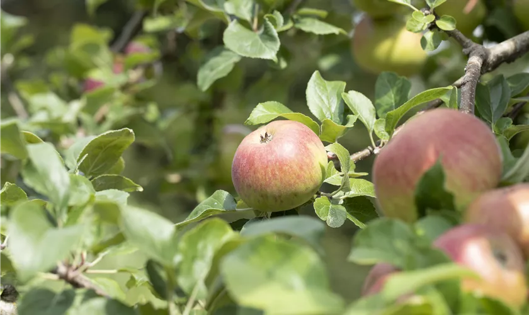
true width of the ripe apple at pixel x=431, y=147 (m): 0.07
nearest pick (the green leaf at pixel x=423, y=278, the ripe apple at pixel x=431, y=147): green leaf
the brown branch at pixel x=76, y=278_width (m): 0.01
